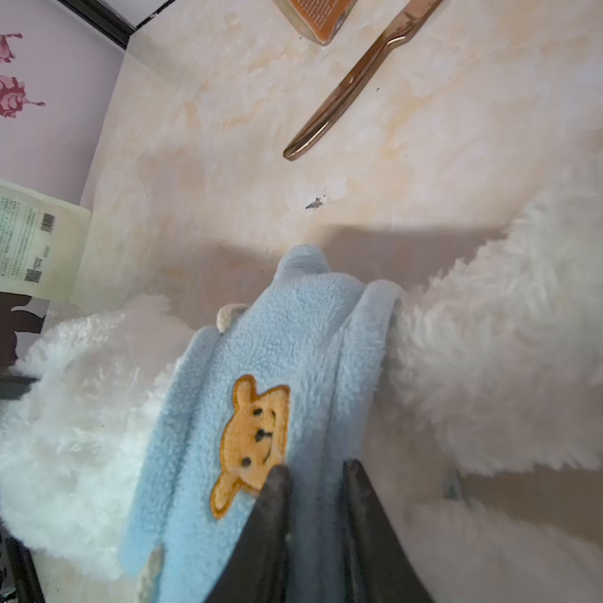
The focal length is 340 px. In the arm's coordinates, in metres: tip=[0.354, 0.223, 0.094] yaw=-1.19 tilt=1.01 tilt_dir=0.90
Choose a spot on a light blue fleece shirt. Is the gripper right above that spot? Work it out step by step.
Light blue fleece shirt: pixel (306, 340)
Where the gripper would land: (419, 455)
Offset right in the picture ≈ 0.000 m
Offset up in the picture ≈ 0.037 m
Picture right, in the arm's axes = (cos(yaw), sin(yaw)) = (cos(-1.19), sin(-1.19)) = (0.372, -0.928)
Picture up, in the arm's axes = (-sin(yaw), cos(yaw)) = (0.928, 0.372)
Move = offset right × picture right + offset up × picture up = 0.000 × (0.372, -0.928) + 0.037 × (0.928, 0.372) = (0.034, 0.014) m
Target = tip + move = (0.354, 0.223) + (0.034, 0.014) = (0.388, 0.237) m
Length of the move = √(0.034² + 0.014²) = 0.037 m
Lined up (within 0.02 m)? 0.037 ≥ 0.02, so no
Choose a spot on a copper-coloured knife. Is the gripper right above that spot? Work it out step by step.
Copper-coloured knife: pixel (403, 28)
Where the gripper would land: (419, 455)
Offset right in the picture ≈ 0.022 m (measured parallel to the ground, though from here the point appears left of the landing spot)
Offset up in the picture ≈ 0.226 m
Picture right, in the arm's axes = (cos(yaw), sin(yaw)) = (cos(-1.19), sin(-1.19)) = (0.372, -0.928)
Picture up, in the arm's axes = (-sin(yaw), cos(yaw)) = (0.928, 0.372)
Move = offset right × picture right + offset up × picture up = 0.022 × (0.372, -0.928) + 0.226 × (0.928, 0.372) = (0.218, 0.064) m
Target = tip + move = (0.354, 0.223) + (0.218, 0.064) = (0.572, 0.287) m
Length of the move = √(0.218² + 0.064²) = 0.227 m
Lined up (within 0.02 m)? 0.227 ≥ 0.02, so no
